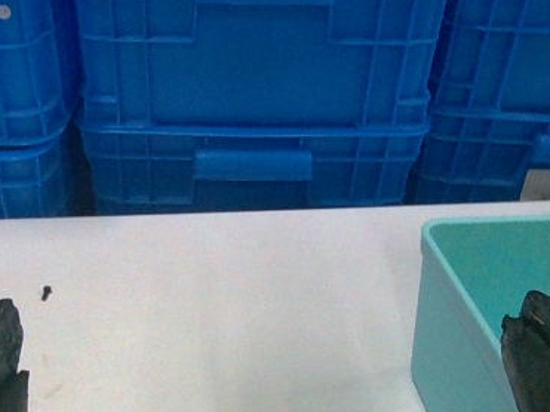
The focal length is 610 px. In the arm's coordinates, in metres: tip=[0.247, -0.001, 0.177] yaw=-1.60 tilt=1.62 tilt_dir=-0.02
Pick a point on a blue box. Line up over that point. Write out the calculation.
Blue box: at (455, 319)
Spot straight below the gripper: below the image
Gap right in the image ~ 0.104 m
Gap up in the image ~ 0.139 m
Image right, in the arm's axes = (cos(yaw), sin(yaw)) = (cos(-1.60), sin(-1.60)) = (-0.029, -1.000)
Image up, in the arm's axes = (-sin(yaw), cos(yaw)) = (1.000, -0.029)
Move = gap right * image right + gap up * image up = 0.104 * (-0.029, -1.000) + 0.139 * (1.000, -0.029) = (0.136, -0.108) m
Goal = tip + move = (0.247, -0.001) + (0.136, -0.108) = (0.383, -0.109) m
Length of the move = sqrt(0.136**2 + (-0.108)**2) = 0.174 m
Lined up to begin with (within 0.02 m)? 0.174 >= 0.02, so no
